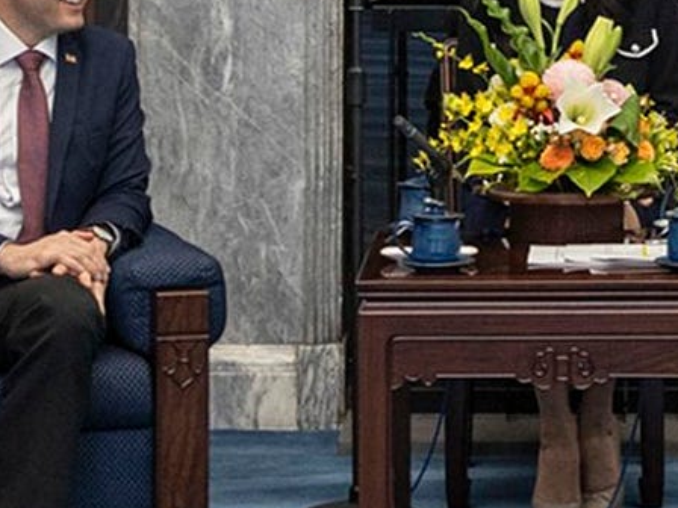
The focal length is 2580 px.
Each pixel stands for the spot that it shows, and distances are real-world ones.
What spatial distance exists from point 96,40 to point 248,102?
145 centimetres

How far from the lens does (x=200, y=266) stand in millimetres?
4241

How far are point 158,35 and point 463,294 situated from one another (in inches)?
82.8

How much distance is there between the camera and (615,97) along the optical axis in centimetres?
416

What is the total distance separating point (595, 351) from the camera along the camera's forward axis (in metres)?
3.93

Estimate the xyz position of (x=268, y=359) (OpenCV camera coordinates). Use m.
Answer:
(-0.16, 0.24, 5.88)

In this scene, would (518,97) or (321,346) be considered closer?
(518,97)

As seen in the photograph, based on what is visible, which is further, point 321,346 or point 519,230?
point 321,346

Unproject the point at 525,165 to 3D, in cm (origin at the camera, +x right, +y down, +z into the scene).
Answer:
(30, -14, 419)

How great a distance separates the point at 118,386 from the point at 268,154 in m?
1.78

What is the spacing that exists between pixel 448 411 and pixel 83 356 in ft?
3.57

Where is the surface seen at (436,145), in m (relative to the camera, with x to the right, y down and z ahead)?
(0.17, -0.18, 4.41)

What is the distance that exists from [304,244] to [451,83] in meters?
0.97

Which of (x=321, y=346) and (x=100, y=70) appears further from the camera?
(x=321, y=346)

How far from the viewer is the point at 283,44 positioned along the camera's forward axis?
231 inches

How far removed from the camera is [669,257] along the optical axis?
13.2 feet

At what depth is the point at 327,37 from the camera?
5.88m

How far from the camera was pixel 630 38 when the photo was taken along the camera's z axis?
4.81m

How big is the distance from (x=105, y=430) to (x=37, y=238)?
0.37m

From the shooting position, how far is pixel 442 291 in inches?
155

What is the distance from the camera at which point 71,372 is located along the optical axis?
4049mm
